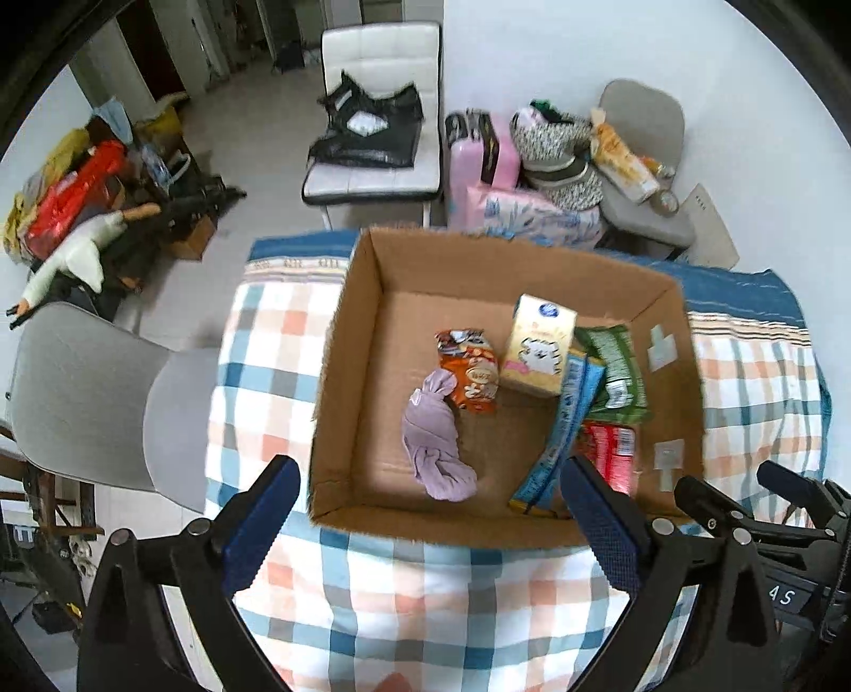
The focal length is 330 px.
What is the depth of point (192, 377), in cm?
61.7
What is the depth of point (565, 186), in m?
0.83
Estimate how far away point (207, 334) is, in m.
1.09
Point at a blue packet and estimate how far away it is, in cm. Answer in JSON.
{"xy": [564, 426], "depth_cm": 27.7}
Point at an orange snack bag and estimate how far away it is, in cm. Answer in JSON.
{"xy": [471, 372], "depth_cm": 28.1}
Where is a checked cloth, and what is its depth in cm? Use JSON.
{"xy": [426, 612], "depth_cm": 24.2}
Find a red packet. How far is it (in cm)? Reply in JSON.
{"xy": [609, 450], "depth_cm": 27.0}
